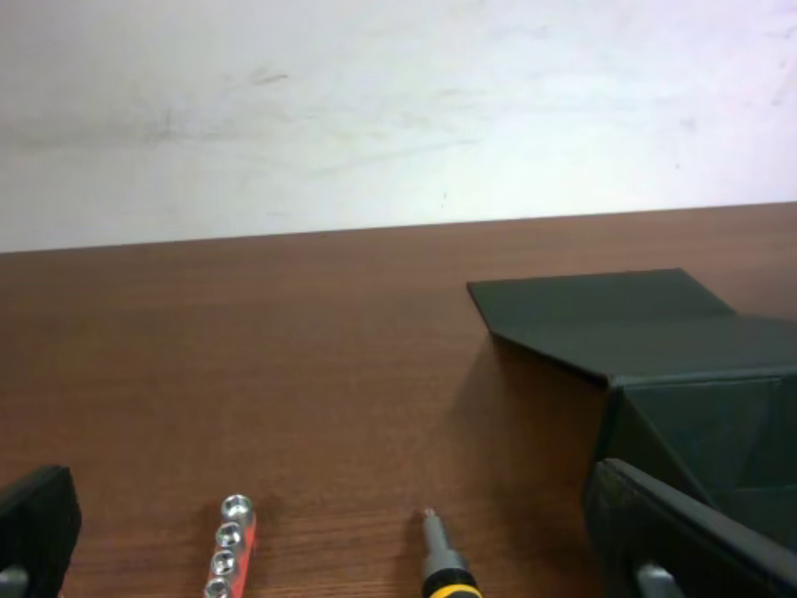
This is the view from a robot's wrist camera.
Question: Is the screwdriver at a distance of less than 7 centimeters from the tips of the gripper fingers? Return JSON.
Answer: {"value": false}

